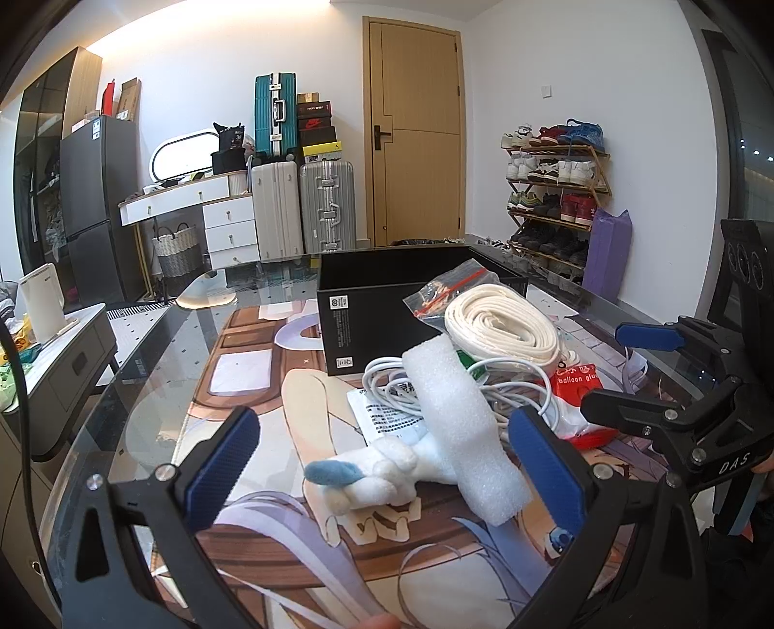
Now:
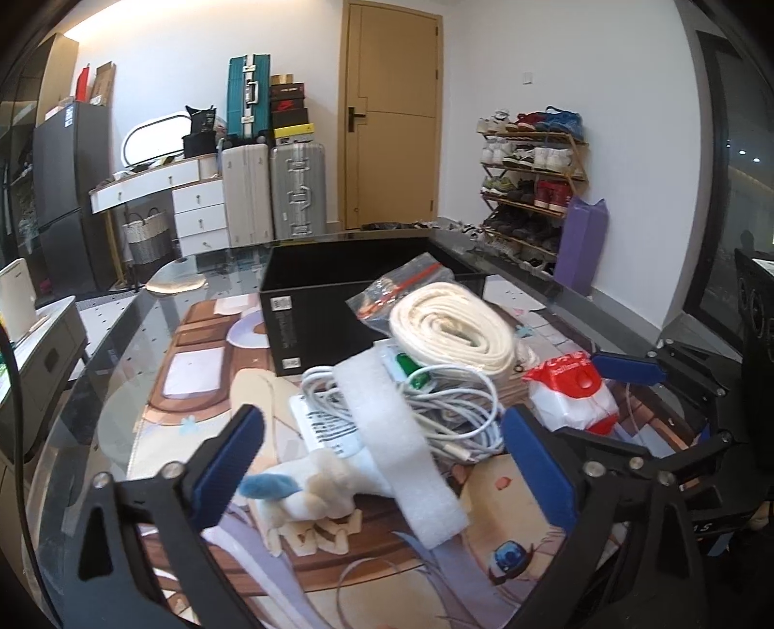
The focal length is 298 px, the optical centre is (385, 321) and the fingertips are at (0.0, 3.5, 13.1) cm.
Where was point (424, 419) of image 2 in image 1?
[488, 403]
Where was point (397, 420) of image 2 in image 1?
[468, 400]
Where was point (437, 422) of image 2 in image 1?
[494, 411]
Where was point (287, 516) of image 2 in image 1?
[351, 503]
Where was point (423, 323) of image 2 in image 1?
[475, 320]
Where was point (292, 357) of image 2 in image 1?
[346, 357]
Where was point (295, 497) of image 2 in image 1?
[360, 483]
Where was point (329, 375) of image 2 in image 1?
[394, 365]
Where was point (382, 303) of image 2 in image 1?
[437, 302]
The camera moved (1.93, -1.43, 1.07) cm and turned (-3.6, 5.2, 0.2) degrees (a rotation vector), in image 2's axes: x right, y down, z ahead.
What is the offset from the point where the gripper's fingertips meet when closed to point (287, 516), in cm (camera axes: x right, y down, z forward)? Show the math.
In image 1: (351, 503)
Lens distortion: too large to triangulate
Estimated depth ≈ 11.1 cm
Right of the camera ≈ -4.5 cm
Down from the camera ≈ 9.0 cm
Offset = (right, down, depth) − fingertips = (-4.5, 9.0, 11.1) − (0.0, 3.5, 13.1) = (-4.5, 5.5, -2.0) cm
Would closing now pinch that exact spot? no
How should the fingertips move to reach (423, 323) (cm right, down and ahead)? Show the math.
In image 1: (475, 320)
Lens distortion: too large to triangulate
Estimated depth ≈ 18.6 cm
Right of the camera = (x − centre x) × depth / focal length = (423 − 385) × 18.6 / 298 = 2.4 cm
Down from the camera = (y − centre y) × depth / focal length = (323 − 321) × 18.6 / 298 = 0.1 cm
Offset = (right, down, depth) − fingertips = (2.4, 0.1, 18.6) − (0.0, 3.5, 13.1) = (2.4, -3.4, 5.5) cm
Would closing now pinch that exact spot? no
